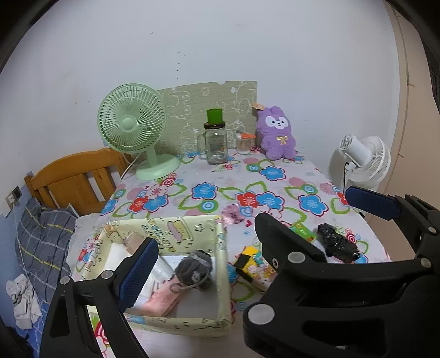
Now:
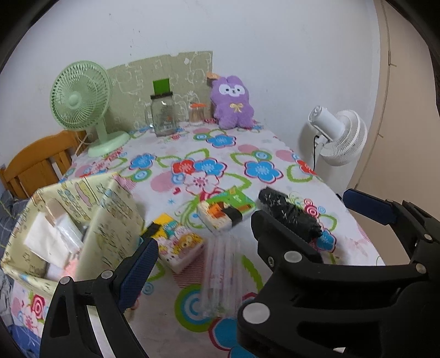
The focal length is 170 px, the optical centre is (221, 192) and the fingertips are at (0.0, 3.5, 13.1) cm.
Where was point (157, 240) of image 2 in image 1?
[249, 268]
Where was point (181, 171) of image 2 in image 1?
[247, 205]
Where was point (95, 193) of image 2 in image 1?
[191, 231]
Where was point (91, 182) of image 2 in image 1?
[189, 222]
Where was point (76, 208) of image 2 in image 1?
[162, 241]
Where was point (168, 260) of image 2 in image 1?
[263, 283]
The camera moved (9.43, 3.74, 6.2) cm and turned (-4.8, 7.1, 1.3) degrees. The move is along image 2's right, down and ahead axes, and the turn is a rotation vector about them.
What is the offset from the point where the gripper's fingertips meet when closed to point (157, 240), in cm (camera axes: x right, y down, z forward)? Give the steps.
Same point in image 1: (249, 268)
Lens distortion: too large to triangulate
Depth ≈ 19.3 cm
Right of the camera ≈ -8.0 cm
Down from the camera ≈ 5.9 cm
Offset = (right, down, depth) − fingertips = (-8.0, 5.9, 19.3) − (0.0, 3.5, 13.1) = (-8.0, 2.4, 6.2) cm
If I closed now, would that point be between the fingertips? no
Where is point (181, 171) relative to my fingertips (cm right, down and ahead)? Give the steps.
Same point in image 1: (247, 205)
Lens distortion: small
With the camera's turn undone = (247, 205) rotated by (4.8, -7.1, -1.3) degrees = (226, 190)
Shift in x = 226 − 181 = 45 px
Pixels from centre = 226 − 221 = 5 px
Depth = (focal length × move right − pixels from centre × move ahead) / shift = (170 × 9.43 − 5 × 6.2) / 45 = (1603.1 − 31) / 45 = 1572.1 / 45 = 34.9 cm
Right of the camera ≈ -8.5 cm
Down from the camera ≈ -4.3 cm
Offset = (right, down, depth) − fingertips = (-8.5, -4.3, 34.9) − (0.0, 3.5, 13.1) = (-8.5, -7.8, 21.8) cm
If I closed now, would that point be between the fingertips? no
